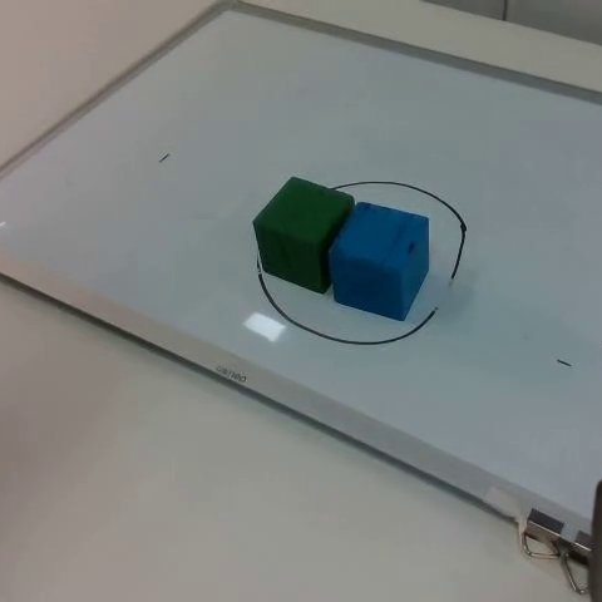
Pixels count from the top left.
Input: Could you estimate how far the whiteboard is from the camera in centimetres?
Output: 48.1 cm
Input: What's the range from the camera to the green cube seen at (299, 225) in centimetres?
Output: 49.4 cm
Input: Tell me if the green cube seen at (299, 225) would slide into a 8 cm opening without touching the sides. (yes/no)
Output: Yes
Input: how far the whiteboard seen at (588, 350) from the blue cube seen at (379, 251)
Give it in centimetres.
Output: 14.5 cm
